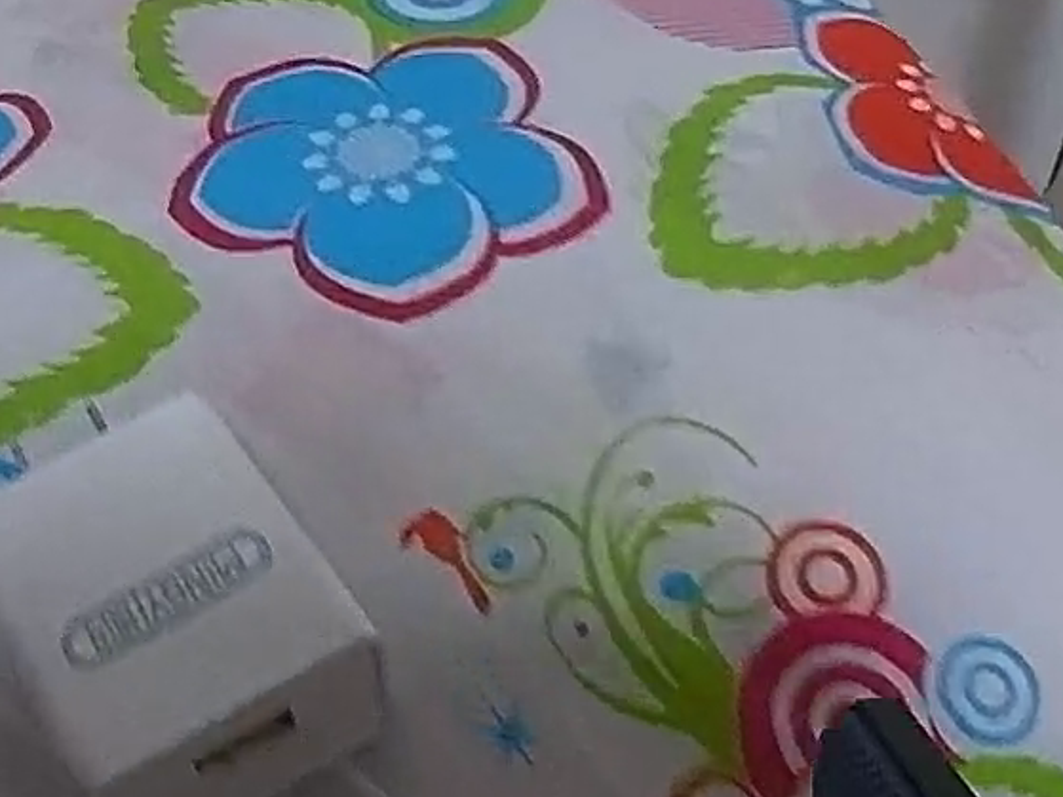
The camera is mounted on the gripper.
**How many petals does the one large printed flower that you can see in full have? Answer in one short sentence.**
It has five petals.

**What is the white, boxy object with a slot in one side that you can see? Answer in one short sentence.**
It is a USB charger.

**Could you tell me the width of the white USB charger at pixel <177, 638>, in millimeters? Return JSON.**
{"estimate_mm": 38}

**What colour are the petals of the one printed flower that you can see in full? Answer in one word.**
Blue

